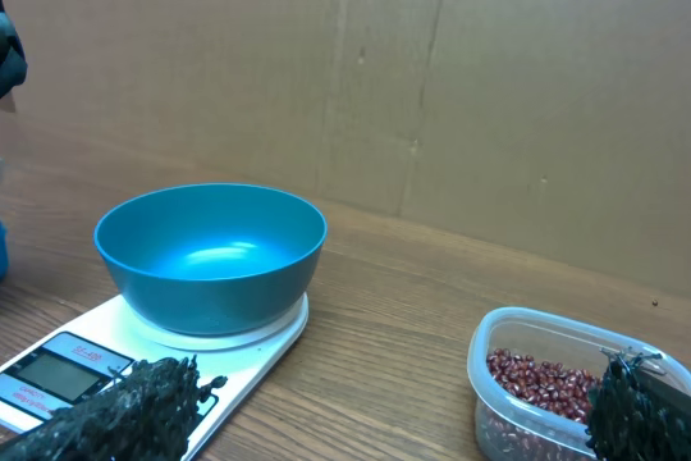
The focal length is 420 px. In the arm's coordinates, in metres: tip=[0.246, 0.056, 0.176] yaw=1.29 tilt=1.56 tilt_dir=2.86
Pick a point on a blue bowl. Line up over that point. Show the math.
Blue bowl: at (209, 247)
Spot straight below the gripper: below the image
Gap right in the image ≈ -0.166 m
Gap up in the image ≈ 0.278 m
Image right, in the arm's axes = (cos(yaw), sin(yaw)) = (cos(1.29), sin(1.29)) = (0.277, 0.961)
Image up, in the arm's axes = (-sin(yaw), cos(yaw)) = (-0.961, 0.277)
Move = gap right × image right + gap up × image up = -0.166 × (0.277, 0.961) + 0.278 × (-0.961, 0.277) = (-0.313, -0.083) m
New position = tip + move = (0.246, 0.056) + (-0.313, -0.083) = (-0.067, -0.027) m
Length of the move = √((-0.313)² + (-0.083)²) = 0.324 m
Lined up before the move (within 0.02 m)? 0.324 ≥ 0.02, so no
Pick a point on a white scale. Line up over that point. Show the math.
White scale: at (55, 373)
Spot straight below the gripper: below the image
Gap right in the image ≈ -0.209 m
Gap up in the image ≈ 0.136 m
Image right, in the arm's axes = (cos(yaw), sin(yaw)) = (cos(1.29), sin(1.29)) = (0.277, 0.961)
Image up, in the arm's axes = (-sin(yaw), cos(yaw)) = (-0.961, 0.277)
Move = gap right × image right + gap up × image up = -0.209 × (0.277, 0.961) + 0.136 × (-0.961, 0.277) = (-0.189, -0.163) m
New position = tip + move = (0.246, 0.056) + (-0.189, -0.163) = (0.057, -0.107) m
Length of the move = √((-0.189)² + (-0.163)²) = 0.250 m
Lined up before the move (within 0.02 m)? 0.250 ≥ 0.02, so no
